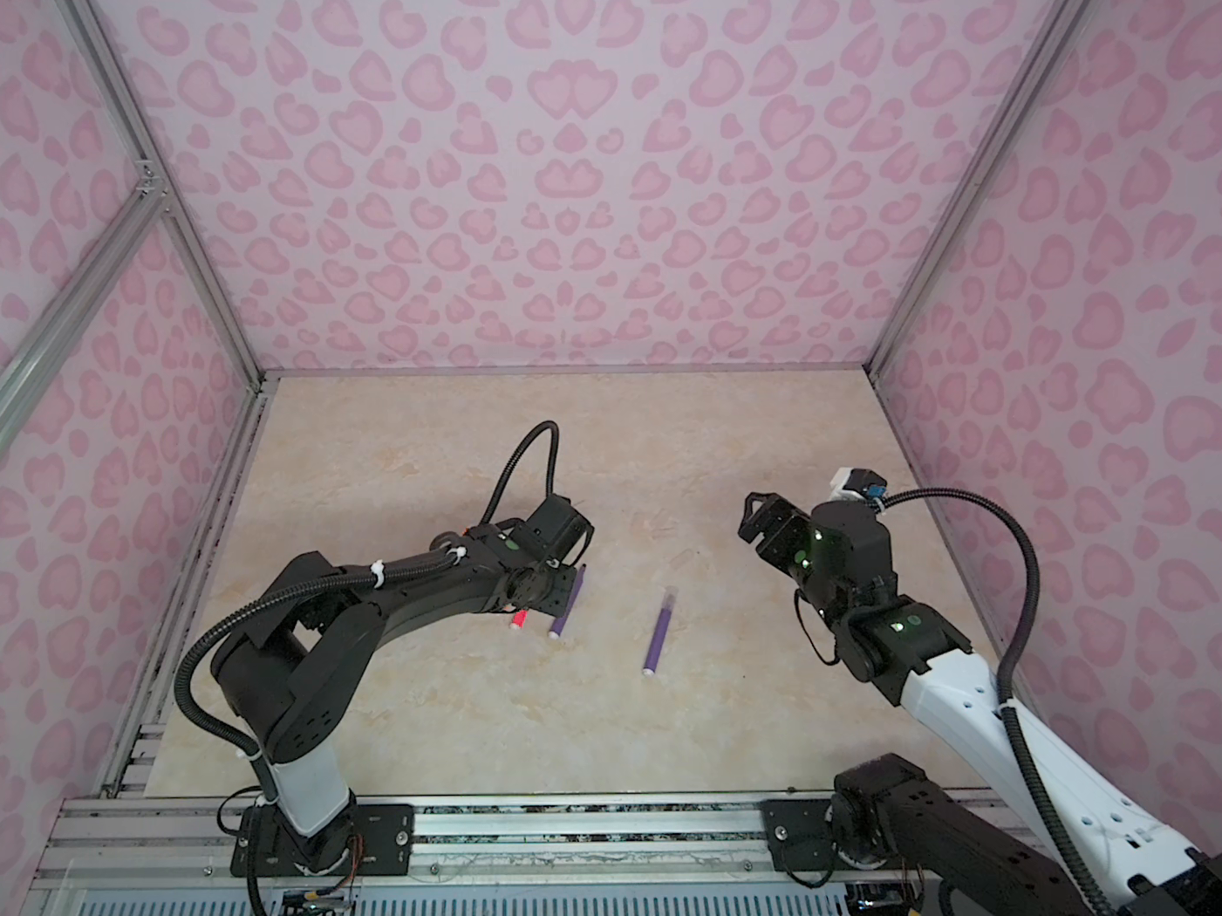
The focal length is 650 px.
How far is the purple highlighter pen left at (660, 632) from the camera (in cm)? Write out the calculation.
True size ≈ 13.3 cm
Endpoints: (646, 676), (674, 589)
Apparent size = √((674 - 646)² + (676 - 589)²) = 91 px
Distance = focal length · true size / apparent size = 650 · 13.3 / 91 = 95.0 cm
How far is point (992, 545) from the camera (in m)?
0.983
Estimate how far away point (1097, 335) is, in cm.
79.8
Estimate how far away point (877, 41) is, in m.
0.842
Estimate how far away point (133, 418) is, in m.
0.926
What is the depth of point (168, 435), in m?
1.012
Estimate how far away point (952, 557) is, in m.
1.017
